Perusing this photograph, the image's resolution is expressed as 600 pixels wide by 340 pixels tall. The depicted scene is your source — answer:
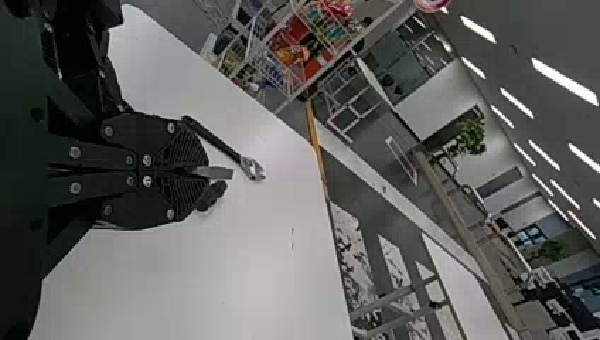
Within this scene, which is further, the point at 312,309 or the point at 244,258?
the point at 312,309

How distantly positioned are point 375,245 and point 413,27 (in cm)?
567.7

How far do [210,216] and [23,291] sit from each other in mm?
392

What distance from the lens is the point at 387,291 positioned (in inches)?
95.89

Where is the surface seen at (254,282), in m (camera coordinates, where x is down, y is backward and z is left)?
(0.170, -0.458, 0.076)

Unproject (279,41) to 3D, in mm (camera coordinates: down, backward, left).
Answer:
(-617, -1490, 123)

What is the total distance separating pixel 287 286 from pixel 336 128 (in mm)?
3481

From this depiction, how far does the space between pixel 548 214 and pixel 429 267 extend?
23.739 ft

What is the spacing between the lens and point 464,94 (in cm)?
730.4

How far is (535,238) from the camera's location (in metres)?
8.681

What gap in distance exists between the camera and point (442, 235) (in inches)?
198.71

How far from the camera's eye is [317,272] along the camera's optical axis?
1.938 ft

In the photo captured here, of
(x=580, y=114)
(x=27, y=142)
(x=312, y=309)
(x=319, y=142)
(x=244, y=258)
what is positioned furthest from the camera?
(x=580, y=114)

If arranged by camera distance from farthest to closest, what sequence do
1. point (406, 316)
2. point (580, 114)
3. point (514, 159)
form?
point (514, 159), point (580, 114), point (406, 316)

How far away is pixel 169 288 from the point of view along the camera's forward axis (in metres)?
0.356

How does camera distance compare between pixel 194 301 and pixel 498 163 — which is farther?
pixel 498 163

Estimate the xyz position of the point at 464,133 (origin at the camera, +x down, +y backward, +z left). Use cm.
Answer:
(-86.3, -758.7, -396.6)

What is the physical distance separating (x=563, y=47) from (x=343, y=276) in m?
4.243

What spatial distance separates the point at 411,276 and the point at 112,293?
3.061 metres

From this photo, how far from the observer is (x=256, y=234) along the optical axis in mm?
527

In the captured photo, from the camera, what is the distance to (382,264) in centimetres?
264.8

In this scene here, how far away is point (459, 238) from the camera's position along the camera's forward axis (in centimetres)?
601.7

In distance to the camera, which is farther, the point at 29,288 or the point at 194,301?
the point at 194,301
